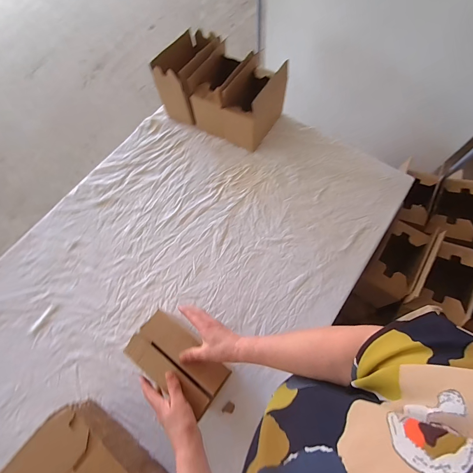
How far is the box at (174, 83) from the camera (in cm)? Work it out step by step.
Opposite edges: (199, 29), (170, 118)
Physical size ≈ 30.3 cm
Size in the image = √((199 - 170)² + (118 - 29)²) = 94 px
Focal length ≈ 270 px
Distance from the camera = focal length · physical size / size in the image = 270 · 30.3 / 94 = 87.0 cm
